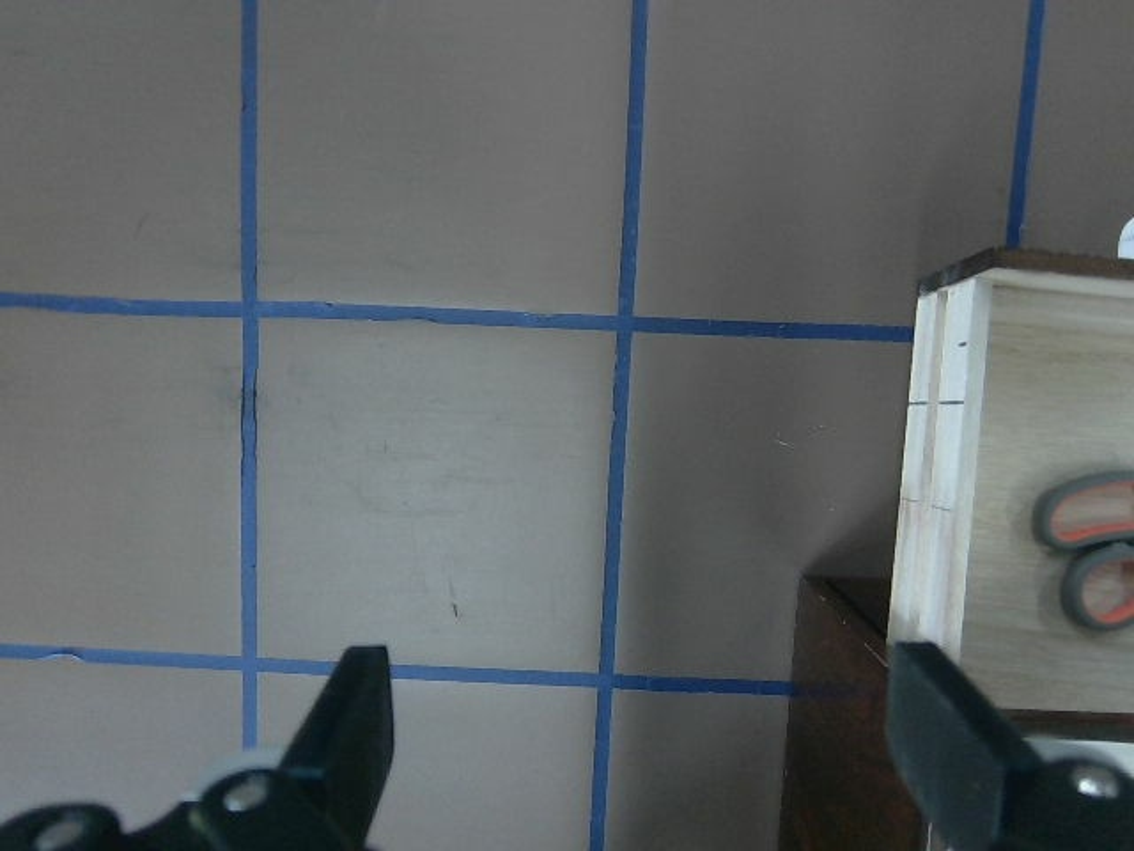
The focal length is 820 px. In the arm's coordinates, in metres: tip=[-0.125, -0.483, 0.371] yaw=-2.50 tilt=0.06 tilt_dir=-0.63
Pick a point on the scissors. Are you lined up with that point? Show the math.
Scissors: at (1085, 518)
Going straight down, the gripper lands at: (602, 489)
Gap right in the image ≈ 0.242 m
Gap up in the image ≈ -0.002 m
Image right, in the arm's axes = (cos(yaw), sin(yaw)) = (cos(-2.50), sin(-2.50)) = (-0.801, -0.598)
Image up, in the arm's axes = (-sin(yaw), cos(yaw)) = (0.598, -0.801)
Move = gap right × image right + gap up × image up = 0.242 × (-0.801, -0.598) + (-0.002) × (0.598, -0.801) = (-0.195, -0.143) m
New position = tip + move = (-0.125, -0.483) + (-0.195, -0.143) = (-0.320, -0.626) m
Length of the move = √((-0.195)² + (-0.143)²) = 0.242 m
Lined up (within 0.02 m)? 0.242 ≥ 0.02, so no
